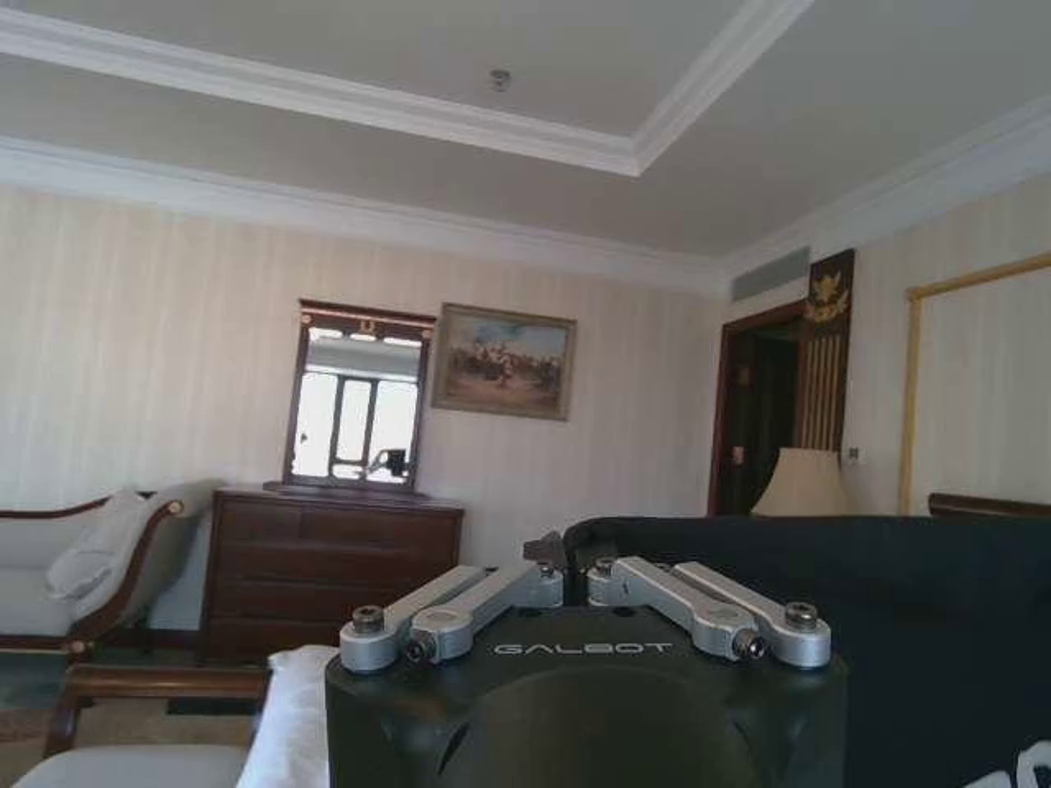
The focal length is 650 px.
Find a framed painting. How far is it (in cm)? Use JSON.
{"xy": [504, 363], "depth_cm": 377.8}
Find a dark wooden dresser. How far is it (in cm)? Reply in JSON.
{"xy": [330, 567], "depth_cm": 306.8}
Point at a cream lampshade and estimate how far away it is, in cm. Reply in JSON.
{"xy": [805, 483], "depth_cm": 263.8}
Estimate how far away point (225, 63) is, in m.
2.519
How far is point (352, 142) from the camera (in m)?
2.879
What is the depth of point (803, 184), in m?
2.913
